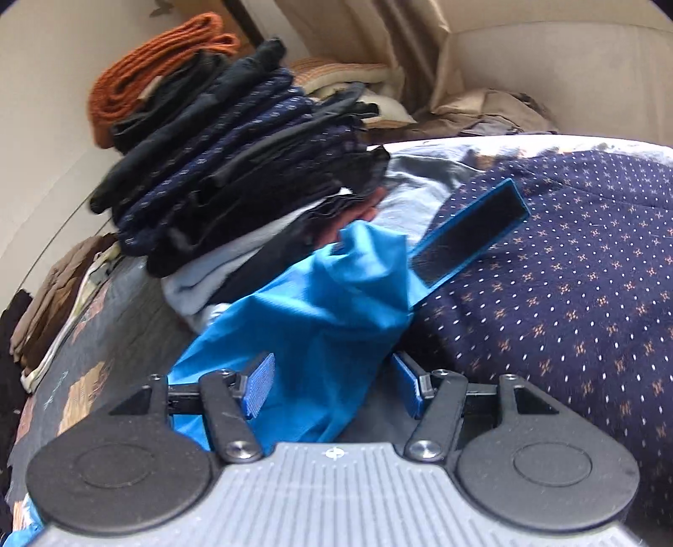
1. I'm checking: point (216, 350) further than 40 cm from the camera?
no
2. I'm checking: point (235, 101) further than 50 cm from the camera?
no
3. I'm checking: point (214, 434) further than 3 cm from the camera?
yes
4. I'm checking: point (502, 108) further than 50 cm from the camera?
yes
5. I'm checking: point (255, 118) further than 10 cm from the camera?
yes
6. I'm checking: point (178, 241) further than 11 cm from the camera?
yes
